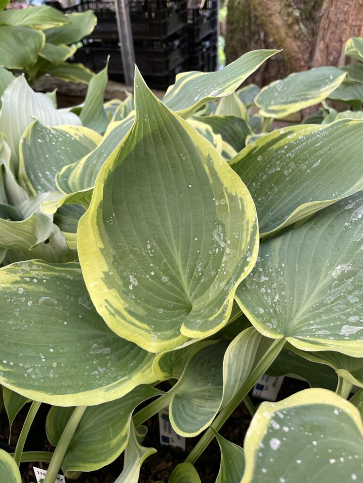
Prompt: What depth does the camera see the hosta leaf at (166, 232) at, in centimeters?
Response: About 49.4 centimeters from the camera.

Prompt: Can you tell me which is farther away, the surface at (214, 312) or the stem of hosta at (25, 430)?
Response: My answer is the stem of hosta at (25, 430).

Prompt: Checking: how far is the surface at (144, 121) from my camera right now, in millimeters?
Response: Maybe 465 millimeters.

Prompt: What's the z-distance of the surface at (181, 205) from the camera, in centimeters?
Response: Looks like 49.1 centimeters.

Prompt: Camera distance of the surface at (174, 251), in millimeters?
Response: That's 498 millimeters.

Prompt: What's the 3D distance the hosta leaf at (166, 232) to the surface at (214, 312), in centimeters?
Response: About 8.4 centimeters apart.

